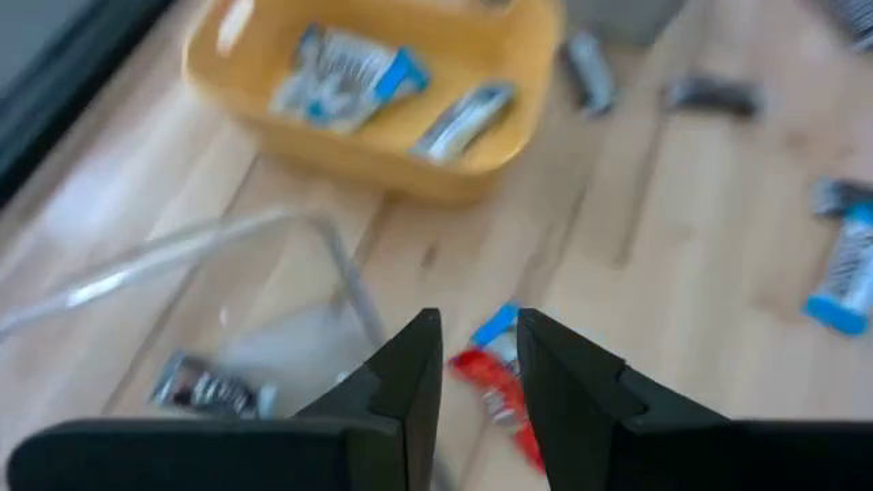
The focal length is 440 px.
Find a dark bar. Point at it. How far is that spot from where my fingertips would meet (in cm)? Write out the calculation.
Where the fingertips would meet: pixel (481, 326), depth ~ 11.0 cm
Dark bar: pixel (205, 389), depth ~ 25.1 cm
Forward = object depth - fingertip depth = 25.1 - 11.0 = 14.1 cm
Right of the fingertips ~ -14.5 cm
Down from the fingertips ~ 6.1 cm
Distance = sqrt(forward**2 + right**2 + down**2) = sqrt(14.1**2 + (-14.5)**2 + 6.1**2) = 21.1 cm
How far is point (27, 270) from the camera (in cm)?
28.3
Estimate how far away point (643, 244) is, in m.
0.307
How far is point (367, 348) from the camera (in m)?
0.276
